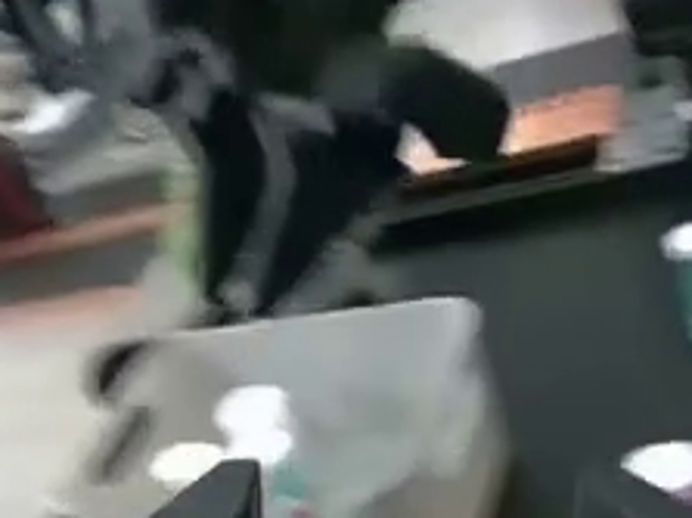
How far from the camera would you say the spot at column 482, row 460 is? (Unit: millimeters) Roughly is fine.

468mm

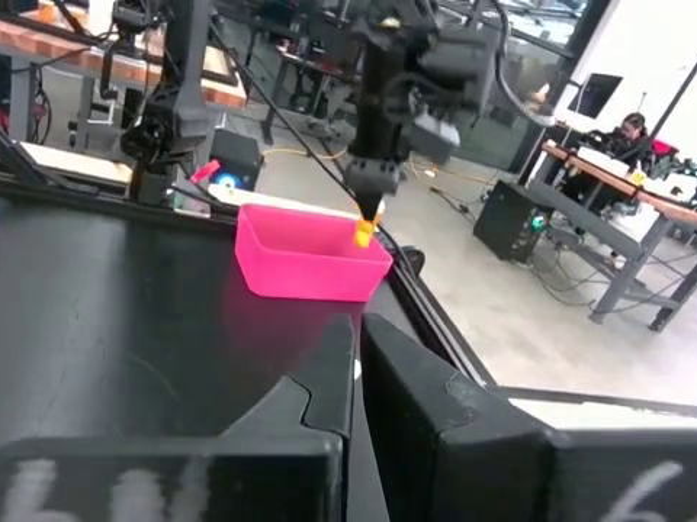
How far from the camera would you say the spot at column 553, row 290 is? (Unit: millimeters) Roughly is fine.

3314mm

